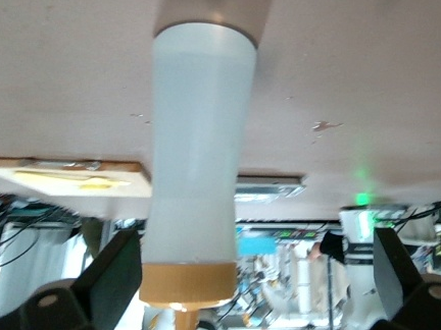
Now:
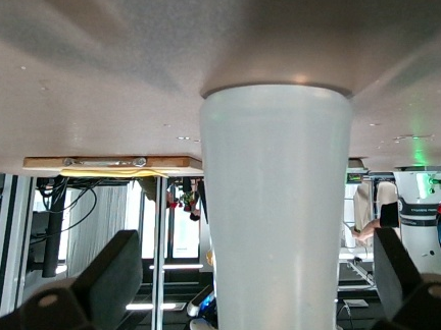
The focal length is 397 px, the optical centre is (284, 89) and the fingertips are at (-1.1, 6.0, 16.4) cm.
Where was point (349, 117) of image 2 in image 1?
[254, 65]
